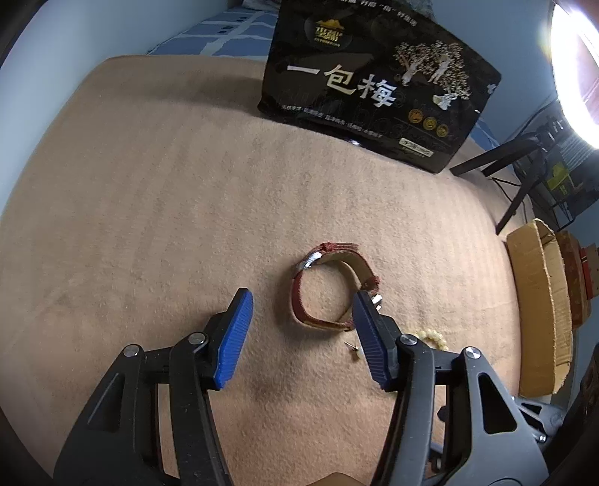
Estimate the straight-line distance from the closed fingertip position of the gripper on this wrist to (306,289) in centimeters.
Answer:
2.1

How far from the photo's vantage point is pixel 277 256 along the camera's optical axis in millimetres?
156

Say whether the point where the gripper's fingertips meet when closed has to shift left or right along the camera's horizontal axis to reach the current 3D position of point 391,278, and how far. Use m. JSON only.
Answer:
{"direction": "right", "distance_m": 0.072}

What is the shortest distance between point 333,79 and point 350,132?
2.39 inches

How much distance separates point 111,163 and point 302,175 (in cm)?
17.6

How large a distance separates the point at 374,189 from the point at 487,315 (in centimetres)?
19.4

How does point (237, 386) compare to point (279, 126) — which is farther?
point (279, 126)

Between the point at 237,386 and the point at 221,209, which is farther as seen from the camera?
the point at 221,209

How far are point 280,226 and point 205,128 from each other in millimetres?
122

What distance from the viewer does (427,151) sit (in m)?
0.226

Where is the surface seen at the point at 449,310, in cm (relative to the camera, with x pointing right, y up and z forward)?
(13.8, -6.9, 17.2)

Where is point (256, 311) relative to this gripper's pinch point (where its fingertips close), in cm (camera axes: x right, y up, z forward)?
(-2.7, -1.2, 0.6)

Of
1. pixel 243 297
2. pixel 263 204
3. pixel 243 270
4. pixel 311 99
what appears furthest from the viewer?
pixel 311 99

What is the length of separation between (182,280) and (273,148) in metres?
0.134

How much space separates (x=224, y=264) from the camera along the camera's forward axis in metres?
0.144

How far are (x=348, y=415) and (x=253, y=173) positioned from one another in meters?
0.196

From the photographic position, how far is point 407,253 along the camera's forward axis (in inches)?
7.31

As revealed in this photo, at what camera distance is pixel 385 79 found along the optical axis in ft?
0.574

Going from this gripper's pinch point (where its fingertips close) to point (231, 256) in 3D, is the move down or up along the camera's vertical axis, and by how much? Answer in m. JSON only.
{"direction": "up", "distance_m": 0.021}

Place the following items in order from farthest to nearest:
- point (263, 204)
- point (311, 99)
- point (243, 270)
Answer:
point (311, 99) > point (263, 204) > point (243, 270)

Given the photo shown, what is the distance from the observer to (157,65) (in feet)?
0.688

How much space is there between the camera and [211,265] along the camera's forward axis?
141 millimetres

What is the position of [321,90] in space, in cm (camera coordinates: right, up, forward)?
(2.1, 14.1, 19.1)

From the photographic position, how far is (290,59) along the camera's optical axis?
0.529 feet

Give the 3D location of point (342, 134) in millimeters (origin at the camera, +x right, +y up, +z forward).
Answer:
(45, 108, 226)

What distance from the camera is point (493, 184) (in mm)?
318

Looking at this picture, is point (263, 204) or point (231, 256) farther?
point (263, 204)
